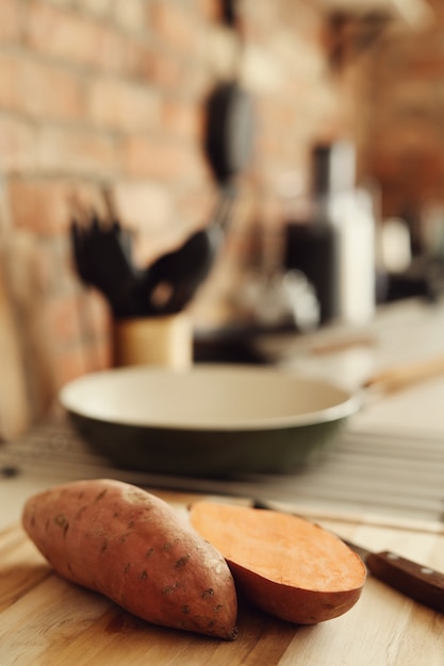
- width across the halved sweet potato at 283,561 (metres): 0.07
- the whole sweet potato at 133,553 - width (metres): 0.07
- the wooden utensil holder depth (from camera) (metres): 1.41
